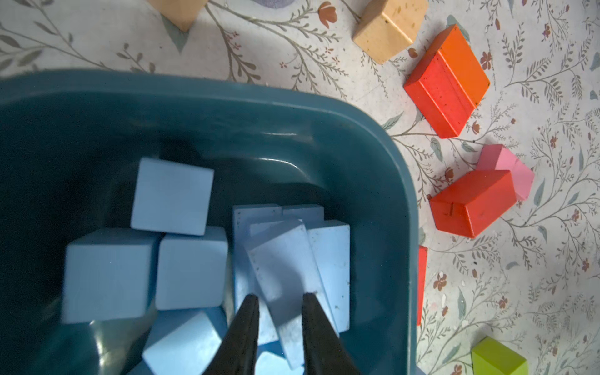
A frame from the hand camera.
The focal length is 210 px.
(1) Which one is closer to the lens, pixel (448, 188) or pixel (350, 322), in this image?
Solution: Out of pixel (448, 188) and pixel (350, 322), closest to the camera is pixel (350, 322).
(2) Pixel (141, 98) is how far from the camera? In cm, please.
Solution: Pixel (141, 98) appears at a camera distance of 6.3 cm.
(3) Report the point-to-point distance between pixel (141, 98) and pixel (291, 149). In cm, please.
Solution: The distance separating pixel (141, 98) and pixel (291, 149) is roughly 8.1 cm.
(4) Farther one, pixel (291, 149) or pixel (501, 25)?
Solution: Of the two, pixel (291, 149) and pixel (501, 25), the farther is pixel (501, 25).
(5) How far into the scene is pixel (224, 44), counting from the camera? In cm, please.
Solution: The z-distance from the camera to pixel (224, 44) is 12.2 cm.
